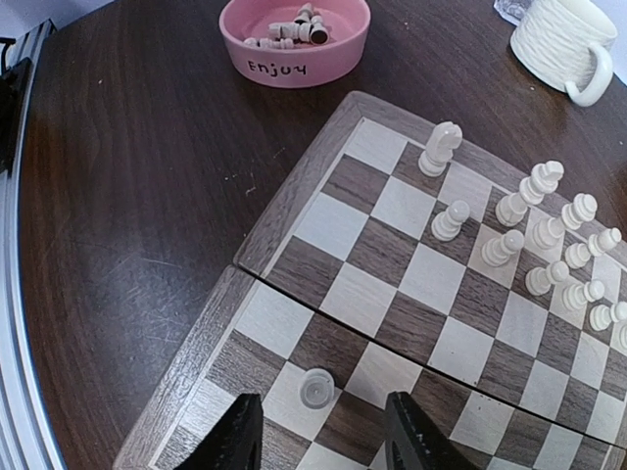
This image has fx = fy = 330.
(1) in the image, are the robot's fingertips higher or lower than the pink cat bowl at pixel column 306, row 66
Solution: lower
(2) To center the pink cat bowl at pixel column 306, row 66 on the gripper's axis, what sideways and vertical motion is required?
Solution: 1.1 centimeters left, 10.9 centimeters up
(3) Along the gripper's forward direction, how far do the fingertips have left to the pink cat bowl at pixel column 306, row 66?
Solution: approximately 19.2 centimeters
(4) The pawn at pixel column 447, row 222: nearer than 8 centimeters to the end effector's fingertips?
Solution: no
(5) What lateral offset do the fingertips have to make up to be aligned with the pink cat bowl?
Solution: 1.1 centimeters left
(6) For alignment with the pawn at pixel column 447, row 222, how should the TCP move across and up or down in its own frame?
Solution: 6.6 centimeters right, 2.5 centimeters up
